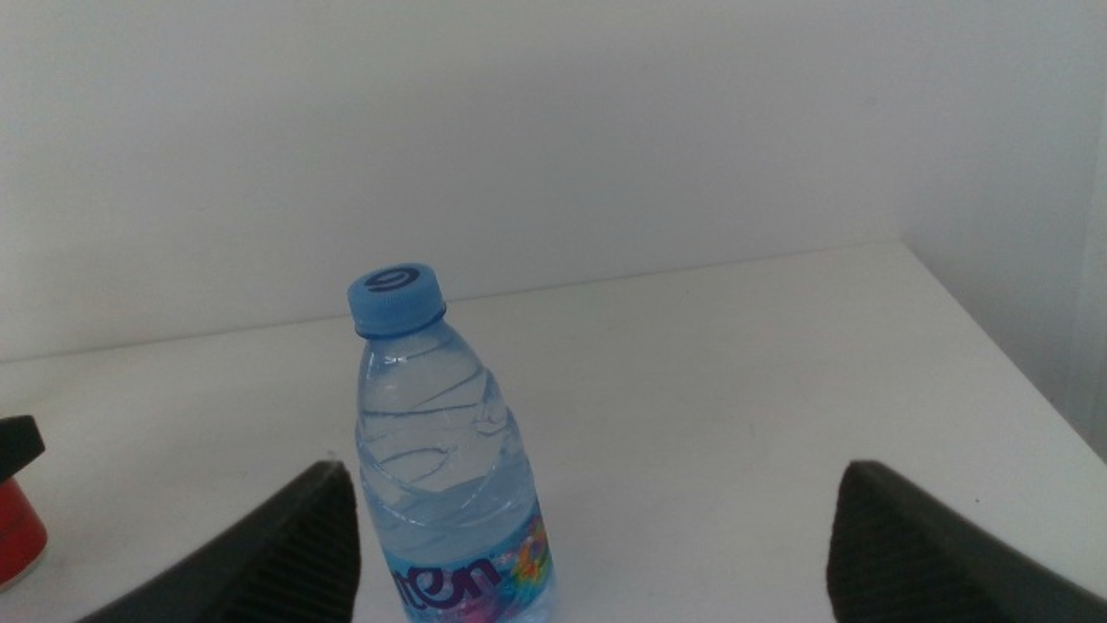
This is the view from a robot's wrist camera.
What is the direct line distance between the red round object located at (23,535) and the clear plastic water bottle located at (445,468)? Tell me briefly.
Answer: About 0.287 meters apart.
